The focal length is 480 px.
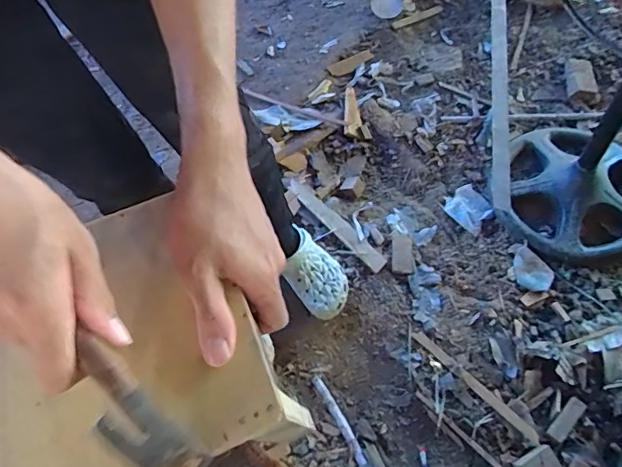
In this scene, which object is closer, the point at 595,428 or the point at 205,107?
the point at 205,107

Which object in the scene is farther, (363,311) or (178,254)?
(363,311)

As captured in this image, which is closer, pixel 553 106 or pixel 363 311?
pixel 363 311

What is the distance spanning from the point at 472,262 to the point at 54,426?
0.983 m

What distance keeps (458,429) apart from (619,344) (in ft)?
1.272

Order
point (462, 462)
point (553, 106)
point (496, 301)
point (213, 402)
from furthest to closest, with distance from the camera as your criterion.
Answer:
point (553, 106) > point (496, 301) > point (462, 462) > point (213, 402)

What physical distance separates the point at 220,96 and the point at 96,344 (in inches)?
6.88

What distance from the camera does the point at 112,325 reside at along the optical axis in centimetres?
28.9

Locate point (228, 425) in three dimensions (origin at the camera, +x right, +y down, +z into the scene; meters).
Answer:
(-0.051, 0.119, 0.306)

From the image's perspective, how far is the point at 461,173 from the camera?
125.2 centimetres

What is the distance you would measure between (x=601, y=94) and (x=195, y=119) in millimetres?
1363

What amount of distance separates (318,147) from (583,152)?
68.0 cm

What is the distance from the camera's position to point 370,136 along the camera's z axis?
1.327 m

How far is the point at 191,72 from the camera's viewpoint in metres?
0.329

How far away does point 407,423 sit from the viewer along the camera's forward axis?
97.6cm

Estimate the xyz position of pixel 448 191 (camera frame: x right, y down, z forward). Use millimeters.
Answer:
(357, -108, 1237)

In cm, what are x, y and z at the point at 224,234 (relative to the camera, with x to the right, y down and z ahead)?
(-5.7, 0.1, 32.5)

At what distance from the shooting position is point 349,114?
1.341 metres

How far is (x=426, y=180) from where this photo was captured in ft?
4.130

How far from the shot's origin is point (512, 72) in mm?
1409

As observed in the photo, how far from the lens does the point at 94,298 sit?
0.935 feet

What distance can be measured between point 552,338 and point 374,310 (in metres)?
0.377

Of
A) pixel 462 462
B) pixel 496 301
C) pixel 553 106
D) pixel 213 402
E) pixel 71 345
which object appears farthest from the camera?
pixel 553 106
